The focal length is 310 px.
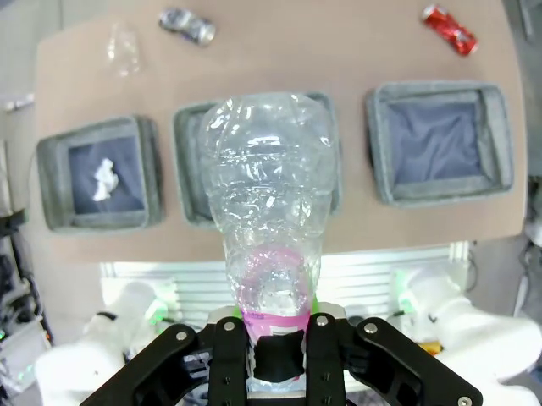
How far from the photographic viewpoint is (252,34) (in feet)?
1.806

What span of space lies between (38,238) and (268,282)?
218.2 cm

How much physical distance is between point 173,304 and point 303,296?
0.795m

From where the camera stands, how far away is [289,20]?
54.0 cm

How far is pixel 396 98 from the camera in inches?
20.94

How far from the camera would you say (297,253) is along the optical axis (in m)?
0.108

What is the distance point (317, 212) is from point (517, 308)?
2.253 m

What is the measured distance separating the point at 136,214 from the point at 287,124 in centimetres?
59.5

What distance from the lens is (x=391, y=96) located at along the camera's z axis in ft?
1.703

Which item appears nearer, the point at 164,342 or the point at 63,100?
the point at 164,342

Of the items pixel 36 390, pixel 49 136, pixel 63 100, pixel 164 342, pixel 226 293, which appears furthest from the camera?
pixel 36 390

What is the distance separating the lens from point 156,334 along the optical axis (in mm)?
768

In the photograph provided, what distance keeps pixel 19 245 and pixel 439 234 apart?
241.6 centimetres

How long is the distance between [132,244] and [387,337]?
0.656 metres

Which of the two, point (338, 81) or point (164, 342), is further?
point (338, 81)

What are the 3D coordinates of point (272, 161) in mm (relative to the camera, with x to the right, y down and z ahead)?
(1, -17, 107)

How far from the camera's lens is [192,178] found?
0.592m

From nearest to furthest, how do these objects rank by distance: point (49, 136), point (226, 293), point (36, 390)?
point (49, 136) < point (226, 293) < point (36, 390)

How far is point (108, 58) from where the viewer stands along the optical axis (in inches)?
22.79

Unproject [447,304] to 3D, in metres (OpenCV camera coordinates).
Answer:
(0.396, 0.207, 0.585)

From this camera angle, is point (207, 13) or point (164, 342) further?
point (207, 13)

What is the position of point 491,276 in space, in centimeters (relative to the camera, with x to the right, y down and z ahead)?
(137.5, 40.3, 152.9)

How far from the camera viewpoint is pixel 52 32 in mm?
1389
